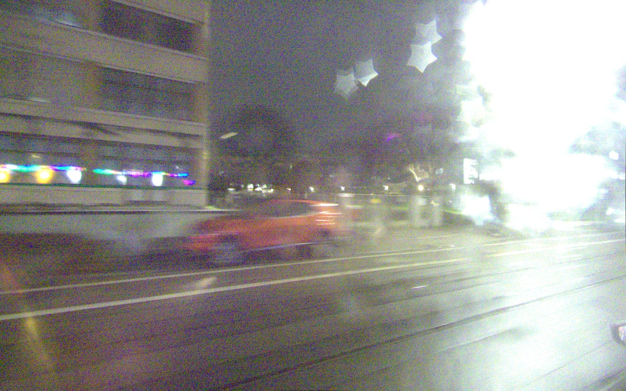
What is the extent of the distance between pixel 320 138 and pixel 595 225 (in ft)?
79.2

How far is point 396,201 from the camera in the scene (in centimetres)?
1836

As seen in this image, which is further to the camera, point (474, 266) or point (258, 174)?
point (258, 174)

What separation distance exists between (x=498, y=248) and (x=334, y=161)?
2372cm

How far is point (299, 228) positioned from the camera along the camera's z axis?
871 centimetres

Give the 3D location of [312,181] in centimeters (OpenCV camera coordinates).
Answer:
(-38, -178, 3637)

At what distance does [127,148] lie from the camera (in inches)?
756

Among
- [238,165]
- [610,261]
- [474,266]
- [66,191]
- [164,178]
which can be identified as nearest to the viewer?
[474,266]

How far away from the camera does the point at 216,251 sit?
301 inches

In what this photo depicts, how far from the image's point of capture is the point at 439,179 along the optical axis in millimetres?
24789

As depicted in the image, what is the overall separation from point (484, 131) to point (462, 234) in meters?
5.96

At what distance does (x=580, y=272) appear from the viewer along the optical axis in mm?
7104

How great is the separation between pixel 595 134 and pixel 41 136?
6820 centimetres

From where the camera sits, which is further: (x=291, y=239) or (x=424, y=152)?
(x=424, y=152)

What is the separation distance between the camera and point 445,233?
15468 millimetres

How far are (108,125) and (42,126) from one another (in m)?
2.94

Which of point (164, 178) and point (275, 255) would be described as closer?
point (275, 255)

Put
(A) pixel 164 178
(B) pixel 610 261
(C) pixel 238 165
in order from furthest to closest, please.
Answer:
(C) pixel 238 165 → (A) pixel 164 178 → (B) pixel 610 261

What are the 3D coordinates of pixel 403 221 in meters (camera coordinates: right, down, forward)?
(5.08, 1.29, 18.56)

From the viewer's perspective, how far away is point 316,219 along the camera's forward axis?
899 cm

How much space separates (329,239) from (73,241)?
6171mm

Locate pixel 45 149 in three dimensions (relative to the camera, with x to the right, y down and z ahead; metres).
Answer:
(-14.64, -2.51, 17.41)

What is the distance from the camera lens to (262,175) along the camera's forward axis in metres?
45.6
